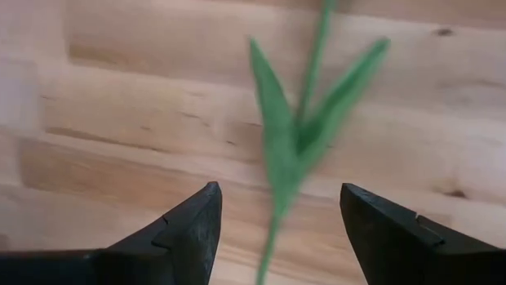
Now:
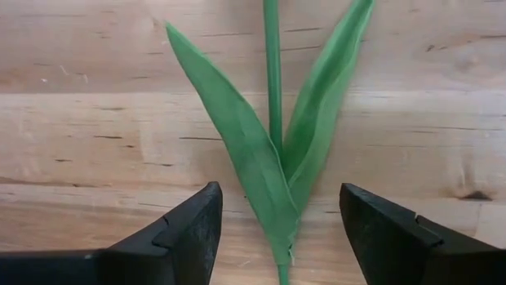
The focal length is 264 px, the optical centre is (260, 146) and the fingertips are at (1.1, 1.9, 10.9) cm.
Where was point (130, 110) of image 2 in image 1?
[208, 97]
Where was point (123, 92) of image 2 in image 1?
[206, 82]
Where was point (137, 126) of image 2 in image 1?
[212, 109]
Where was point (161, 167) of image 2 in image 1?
[225, 144]
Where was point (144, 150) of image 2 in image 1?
[215, 129]
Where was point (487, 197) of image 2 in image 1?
[465, 195]
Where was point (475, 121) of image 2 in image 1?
[465, 140]
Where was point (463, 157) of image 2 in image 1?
[452, 164]
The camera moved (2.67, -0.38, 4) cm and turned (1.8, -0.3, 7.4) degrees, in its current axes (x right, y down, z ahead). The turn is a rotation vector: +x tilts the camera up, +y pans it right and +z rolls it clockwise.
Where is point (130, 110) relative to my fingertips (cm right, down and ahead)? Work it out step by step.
Same point in image 1: (208, 97)
Lens distortion: small
Without the rotation = (208, 97) rotated by (-1.8, 0.3, -7.4) degrees = (204, 113)
Parallax in x = 204 - 130 = 74 px
Pixels from centre = 204 - 260 = -56 px
Depth = (focal length * move right - pixels from centre * move ahead) / parallax = (264 * 2.67 - (-56) * 4) / 74 = (704.88 - (-224)) / 74 = 928.88 / 74 = 12.6 cm
Right of the camera = (x - centre x) * depth / focal length = (130 - 260) * 12.6 / 264 = -6.2 cm
Down from the camera = (y - centre y) * depth / focal length = (110 - 146) * 12.6 / 264 = -1.7 cm
From the fingertips = (right, down, depth) - fingertips = (-6.2, -1.7, 12.6) - (1.1, 1.9, 10.9) = (-7.3, -3.6, 1.7) cm
Would the fingertips close on that exact spot? no
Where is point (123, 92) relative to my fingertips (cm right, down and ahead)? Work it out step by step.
Same point in image 1: (206, 82)
Lens distortion: small
Without the rotation = (206, 82) rotated by (-1.8, 0.3, -7.4) degrees = (201, 98)
Parallax in x = 201 - 123 = 78 px
Pixels from centre = 201 - 260 = -59 px
Depth = (focal length * move right - pixels from centre * move ahead) / parallax = (264 * 2.67 - (-59) * 4) / 78 = (704.88 - (-236)) / 78 = 940.88 / 78 = 12.1 cm
Right of the camera = (x - centre x) * depth / focal length = (123 - 260) * 12.1 / 264 = -6.3 cm
Down from the camera = (y - centre y) * depth / focal length = (92 - 146) * 12.1 / 264 = -2.5 cm
From the fingertips = (right, down, depth) - fingertips = (-6.3, -2.5, 12.1) - (1.1, 1.9, 10.9) = (-7.4, -4.4, 1.2) cm
Would the fingertips close on that exact spot? no
